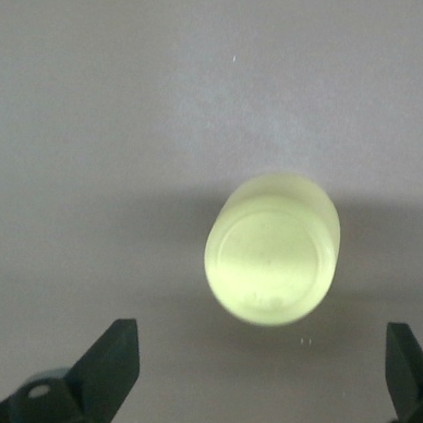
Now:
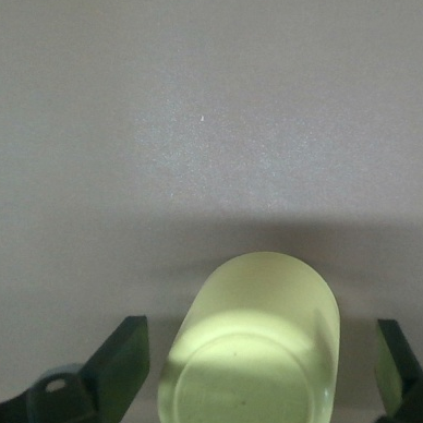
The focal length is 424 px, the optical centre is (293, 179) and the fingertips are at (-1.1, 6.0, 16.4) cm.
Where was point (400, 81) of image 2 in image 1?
[402, 29]
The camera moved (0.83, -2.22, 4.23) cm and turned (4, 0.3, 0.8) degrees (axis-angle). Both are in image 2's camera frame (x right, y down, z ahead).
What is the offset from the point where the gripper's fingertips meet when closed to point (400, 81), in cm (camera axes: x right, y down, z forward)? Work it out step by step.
Same point in image 1: (402, 29)
Lens distortion: small
Without the rotation = (402, 29) rotated by (-4, -0.3, -0.8) degrees = (395, 60)
Disparity in y = 60 - 81 = -21 px
Pixels from centre = 60 - 179 = -119 px
Depth = (focal length × move down - pixels from centre × move ahead) / disparity = (424 × (-2.22) - (-119) × 4.23) / (-21) = (-941.28 - (-503.37)) / (-21) = -437.91 / (-21) = 20.9 cm
Right of the camera = (x - centre x) × depth / focal length = (400 - 293) × 20.9 / 424 = 5.3 cm
Down from the camera = (y - centre y) × depth / focal length = (81 - 179) × 20.9 / 424 = -4.8 cm
Offset = (right, down, depth) - fingertips = (5.3, -4.8, 20.9) - (-1.1, 6.0, 16.4) = (6.4, -10.8, 4.5) cm
If I closed now, would that point be between the fingertips? no
